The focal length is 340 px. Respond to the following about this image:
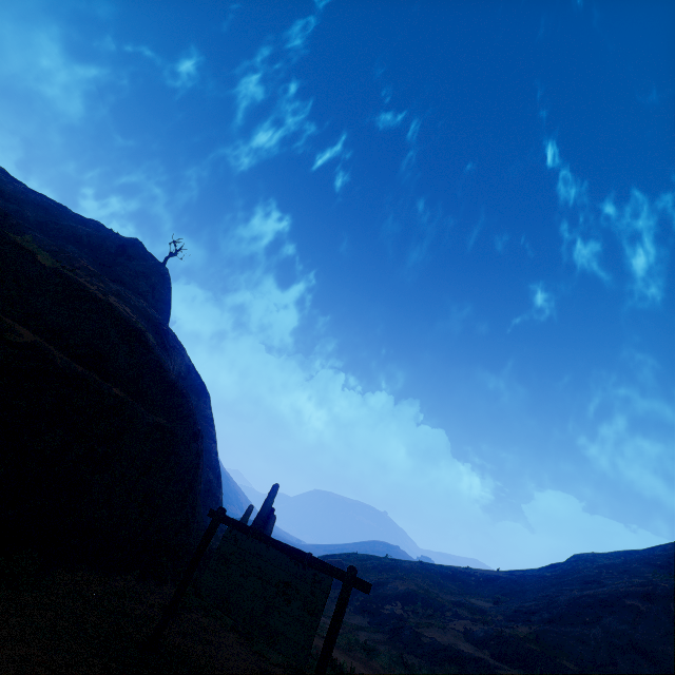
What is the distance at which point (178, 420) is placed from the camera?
41.6 ft

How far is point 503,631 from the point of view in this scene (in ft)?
61.5

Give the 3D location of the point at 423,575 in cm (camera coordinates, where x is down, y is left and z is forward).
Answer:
(2559, -925, 3631)

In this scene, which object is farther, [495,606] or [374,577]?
[374,577]

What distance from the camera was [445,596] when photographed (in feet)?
97.7

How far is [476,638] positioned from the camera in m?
19.8

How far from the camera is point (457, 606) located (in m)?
25.4

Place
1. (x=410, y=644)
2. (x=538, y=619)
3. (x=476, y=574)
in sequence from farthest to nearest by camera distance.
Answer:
(x=476, y=574)
(x=538, y=619)
(x=410, y=644)

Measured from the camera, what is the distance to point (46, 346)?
8.44 meters

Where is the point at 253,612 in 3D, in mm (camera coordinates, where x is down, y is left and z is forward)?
(4477, 1366, 5500)

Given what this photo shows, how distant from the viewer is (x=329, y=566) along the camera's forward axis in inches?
220

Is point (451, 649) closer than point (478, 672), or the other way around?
point (478, 672)

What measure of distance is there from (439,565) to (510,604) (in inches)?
597

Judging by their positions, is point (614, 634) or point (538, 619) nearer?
point (614, 634)

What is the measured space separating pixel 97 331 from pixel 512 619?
97.5 ft

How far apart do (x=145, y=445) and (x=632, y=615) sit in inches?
1069

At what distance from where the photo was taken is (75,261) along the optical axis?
19.8m

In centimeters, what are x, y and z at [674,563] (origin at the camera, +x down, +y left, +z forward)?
(1926, -2869, 2873)

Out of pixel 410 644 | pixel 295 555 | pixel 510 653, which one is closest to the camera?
pixel 295 555

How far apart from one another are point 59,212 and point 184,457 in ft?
105

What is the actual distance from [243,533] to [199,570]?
790 centimetres

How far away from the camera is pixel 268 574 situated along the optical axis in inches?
228

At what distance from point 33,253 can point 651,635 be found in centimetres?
3338
